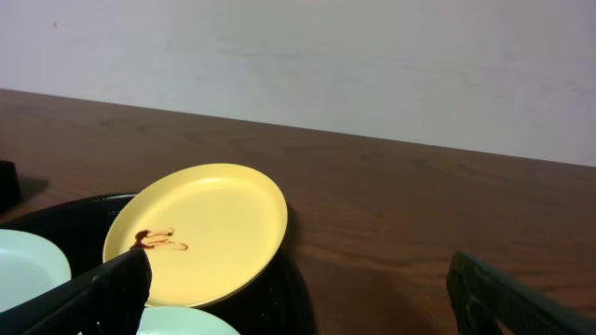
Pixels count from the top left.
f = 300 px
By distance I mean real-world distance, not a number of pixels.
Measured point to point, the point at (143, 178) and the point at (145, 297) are 39.5 cm apart.
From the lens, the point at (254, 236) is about 30.7 cm away.
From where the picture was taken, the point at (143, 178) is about 44.7 cm away.
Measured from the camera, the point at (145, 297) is 9.4 cm away.
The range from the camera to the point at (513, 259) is 34.0 cm.
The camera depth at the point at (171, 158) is 49.9 cm.
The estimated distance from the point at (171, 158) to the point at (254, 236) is 26.6 cm.
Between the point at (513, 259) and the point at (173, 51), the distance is 66.5 cm.
